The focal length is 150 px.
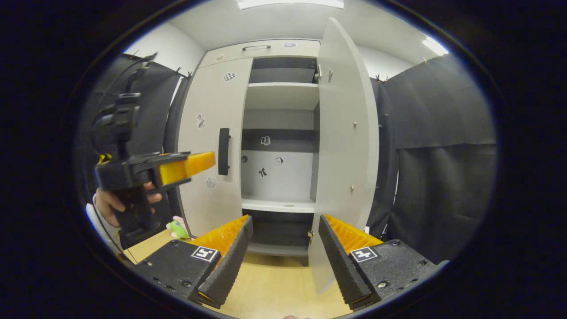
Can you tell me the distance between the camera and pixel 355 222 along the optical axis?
0.137 metres

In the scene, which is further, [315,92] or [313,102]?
[313,102]

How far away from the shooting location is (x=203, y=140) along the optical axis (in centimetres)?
36.0

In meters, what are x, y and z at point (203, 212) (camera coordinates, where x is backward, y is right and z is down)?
(-0.386, -0.266, 0.186)

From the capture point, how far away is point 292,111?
584 millimetres

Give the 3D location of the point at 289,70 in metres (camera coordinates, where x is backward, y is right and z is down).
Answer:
(-0.433, 0.021, -0.400)

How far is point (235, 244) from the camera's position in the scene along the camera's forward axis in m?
0.089

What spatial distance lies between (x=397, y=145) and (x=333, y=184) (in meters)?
0.900

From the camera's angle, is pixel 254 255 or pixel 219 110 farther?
pixel 254 255

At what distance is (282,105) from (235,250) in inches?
22.08

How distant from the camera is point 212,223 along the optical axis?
38.9 centimetres

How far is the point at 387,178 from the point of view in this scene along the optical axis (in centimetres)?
79.6

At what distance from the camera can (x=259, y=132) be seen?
24.15 inches

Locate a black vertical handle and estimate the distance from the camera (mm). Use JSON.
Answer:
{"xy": [223, 150], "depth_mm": 328}

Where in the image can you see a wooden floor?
(274,287)

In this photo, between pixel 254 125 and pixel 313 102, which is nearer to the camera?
pixel 313 102

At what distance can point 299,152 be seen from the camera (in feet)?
1.986

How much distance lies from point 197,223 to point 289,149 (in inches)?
19.63

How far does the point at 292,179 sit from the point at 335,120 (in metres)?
0.426
